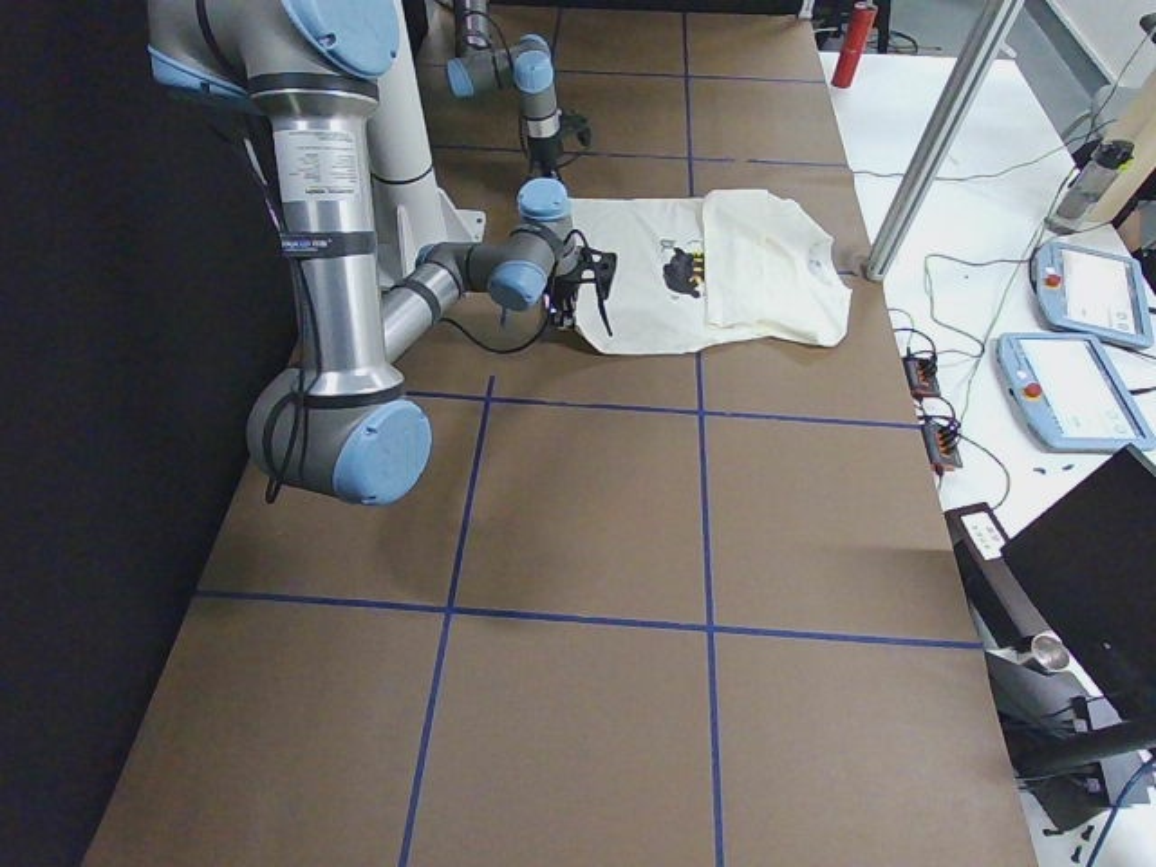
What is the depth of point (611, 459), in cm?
117.9
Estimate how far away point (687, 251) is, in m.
1.488
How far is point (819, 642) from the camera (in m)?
0.991
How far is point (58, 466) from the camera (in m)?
0.804
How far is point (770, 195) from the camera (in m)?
1.583
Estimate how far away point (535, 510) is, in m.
1.119
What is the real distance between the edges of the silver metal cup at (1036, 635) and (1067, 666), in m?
0.056
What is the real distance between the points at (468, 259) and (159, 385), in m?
0.491
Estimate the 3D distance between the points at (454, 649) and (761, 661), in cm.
45.2
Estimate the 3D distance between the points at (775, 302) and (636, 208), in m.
0.414
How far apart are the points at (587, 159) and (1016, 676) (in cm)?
141.0
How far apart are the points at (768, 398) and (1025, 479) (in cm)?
52.2
